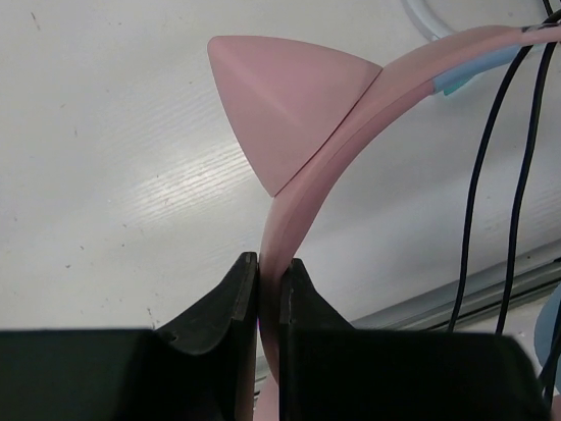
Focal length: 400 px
- Which one is farther, camera-wise: the spot at column 479, row 359 or the spot at column 13, row 17?
- The spot at column 13, row 17.
- What is the distance between the camera and the spot at column 91, row 83?
- Around 36.6 centimetres.
- Where along the depth axis is the spot at column 90, row 208, counting from the camera?
- Around 38.6 centimetres.
- depth from camera for the spot at column 123, row 21
- Around 35.5 centimetres.
